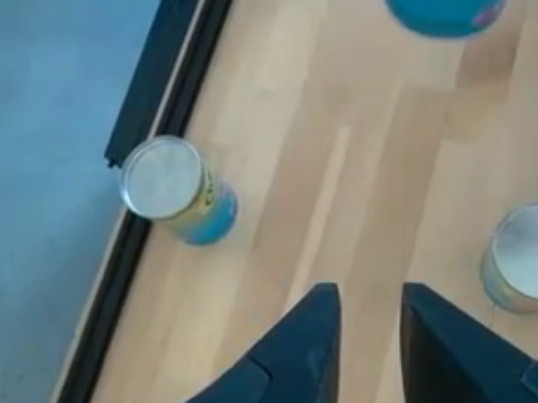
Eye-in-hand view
The blue-labelled can at column 175, row 194 to the white-topped can at column 537, row 267, how far?

approx. 26.8 centimetres

need width of the blue-labelled can at column 175, row 194

approx. 6.2 centimetres

From the camera, how far is the blue-labelled can at column 175, row 194?

approx. 45.5 centimetres

